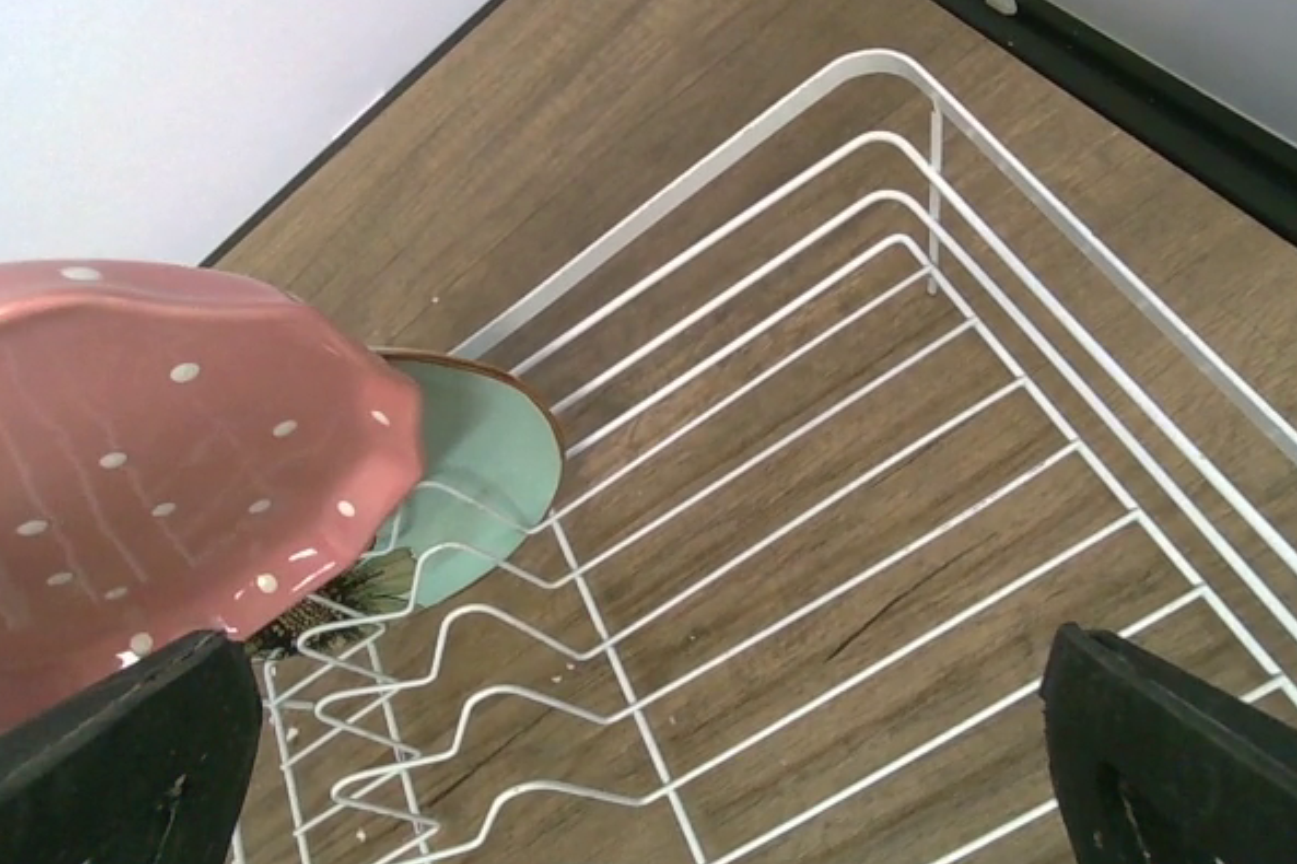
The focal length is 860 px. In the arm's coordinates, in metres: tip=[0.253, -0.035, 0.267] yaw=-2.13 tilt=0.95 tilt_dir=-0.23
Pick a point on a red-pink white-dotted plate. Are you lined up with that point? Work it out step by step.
Red-pink white-dotted plate: pixel (121, 407)
Spot straight below the gripper: (941, 751)
Gap right in the image ≈ -0.135 m
Gap up in the image ≈ 0.063 m
Image right, in the arm's axes = (cos(yaw), sin(yaw)) = (cos(-2.13), sin(-2.13)) = (-0.531, -0.848)
Image up, in the arm's axes = (-sin(yaw), cos(yaw)) = (0.848, -0.531)
Move = gap right × image right + gap up × image up = -0.135 × (-0.531, -0.848) + 0.063 × (0.848, -0.531) = (0.125, 0.081) m
New position = tip + move = (0.253, -0.035) + (0.125, 0.081) = (0.378, 0.046) m
Length of the move = √(0.125² + 0.081²) = 0.149 m
Lined up (within 0.02 m)? 0.149 ≥ 0.02, so no
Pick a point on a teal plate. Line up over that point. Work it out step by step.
Teal plate: pixel (495, 447)
Spot straight below the gripper: (941, 751)
Gap right in the image ≈ -0.137 m
Gap up in the image ≈ 0.105 m
Image right, in the arm's axes = (cos(yaw), sin(yaw)) = (cos(-2.13), sin(-2.13)) = (-0.531, -0.848)
Image up, in the arm's axes = (-sin(yaw), cos(yaw)) = (0.848, -0.531)
Move = gap right × image right + gap up × image up = -0.137 × (-0.531, -0.848) + 0.105 × (0.848, -0.531) = (0.162, 0.060) m
New position = tip + move = (0.253, -0.035) + (0.162, 0.060) = (0.415, 0.025) m
Length of the move = √(0.162² + 0.060²) = 0.173 m
Already lined up (within 0.02 m)? 0.173 ≥ 0.02, so no
